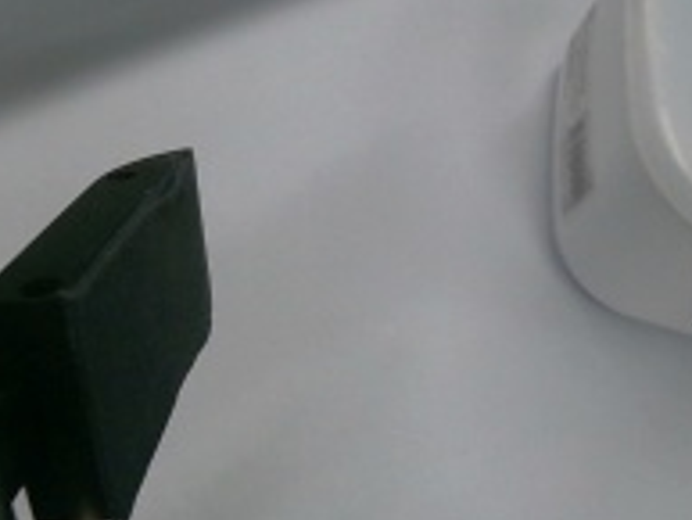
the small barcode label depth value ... 20cm
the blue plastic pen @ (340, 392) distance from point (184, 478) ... blue plastic pen not visible
